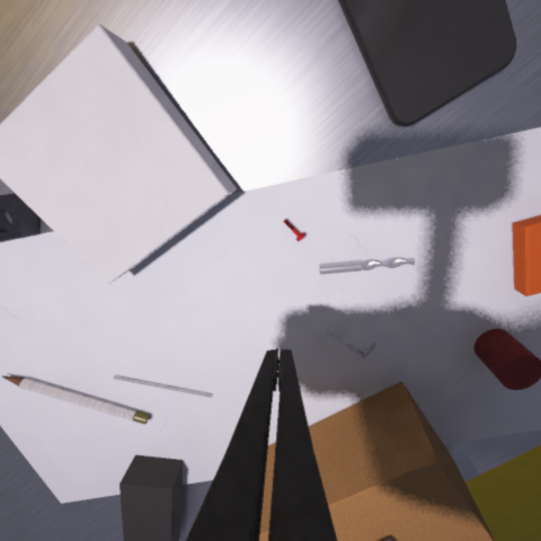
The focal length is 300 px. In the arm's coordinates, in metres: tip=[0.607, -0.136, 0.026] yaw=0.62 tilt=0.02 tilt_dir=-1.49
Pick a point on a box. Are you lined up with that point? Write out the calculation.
Box: at (388, 475)
Spot straight below the gripper: (285, 289)
Offset right in the image ≈ 0.065 m
Offset up in the image ≈ -0.100 m
Image right, in the arm's axes = (cos(yaw), sin(yaw)) = (cos(0.62), sin(0.62)) = (0.814, 0.581)
Image up, in the arm's axes = (-sin(yaw), cos(yaw)) = (-0.581, 0.814)
Move = offset right * image right + offset up * image up = 0.065 * (0.814, 0.581) + (-0.100) * (-0.581, 0.814) = (0.111, -0.044) m
Target = tip + move = (0.607, -0.136) + (0.111, -0.044) = (0.718, -0.180) m
Distance to move = sqrt(0.111^2 + (-0.044)^2) = 0.119 m
Lined up (within 0.02 m)? 0.119 >= 0.02, so no
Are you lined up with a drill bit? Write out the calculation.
Drill bit: at (362, 265)
Spot straight below the gripper: (285, 289)
Offset right in the image ≈ 0.053 m
Offset up in the image ≈ 0.020 m
Image right, in the arm's axes = (cos(yaw), sin(yaw)) = (cos(0.62), sin(0.62)) = (0.814, 0.581)
Image up, in the arm's axes = (-sin(yaw), cos(yaw)) = (-0.581, 0.814)
Move = offset right * image right + offset up * image up = 0.053 * (0.814, 0.581) + 0.020 * (-0.581, 0.814) = (0.032, 0.047) m
Target = tip + move = (0.607, -0.136) + (0.032, 0.047) = (0.639, -0.089) m
Distance to move = sqrt(0.032^2 + 0.047^2) = 0.057 m
Lined up (within 0.02 m)? 0.057 >= 0.02, so no
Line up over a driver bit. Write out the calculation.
Driver bit: at (162, 386)
Spot straight below the gripper: (285, 289)
Offset right in the image ≈ -0.102 m
Offset up in the image ≈ -0.083 m
Image right, in the arm's axes = (cos(yaw), sin(yaw)) = (cos(0.62), sin(0.62)) = (0.814, 0.581)
Image up, in the arm's axes = (-sin(yaw), cos(yaw)) = (-0.581, 0.814)
Move = offset right * image right + offset up * image up = -0.102 * (0.814, 0.581) + (-0.083) * (-0.581, 0.814) = (-0.035, -0.127) m
Target = tip + move = (0.607, -0.136) + (-0.035, -0.127) = (0.572, -0.263) m
Distance to move = sqrt((-0.035)^2 + (-0.127)^2) = 0.132 m
Lined up before moving (within 0.02 m)? 0.132 >= 0.02, so no
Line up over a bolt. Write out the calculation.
Bolt: at (294, 231)
Spot straight below the gripper: (285, 289)
Offset right in the image ≈ 0.008 m
Offset up in the image ≈ 0.044 m
Image right, in the arm's axes = (cos(yaw), sin(yaw)) = (cos(0.62), sin(0.62)) = (0.814, 0.581)
Image up, in the arm's axes = (-sin(yaw), cos(yaw)) = (-0.581, 0.814)
Move = offset right * image right + offset up * image up = 0.008 * (0.814, 0.581) + 0.044 * (-0.581, 0.814) = (-0.019, 0.040) m
Target = tip + move = (0.607, -0.136) + (-0.019, 0.040) = (0.588, -0.096) m
Distance to move = sqrt((-0.019)^2 + 0.040^2) = 0.044 m
Lined up before moving (within 0.02 m)? 0.044 >= 0.02, so no
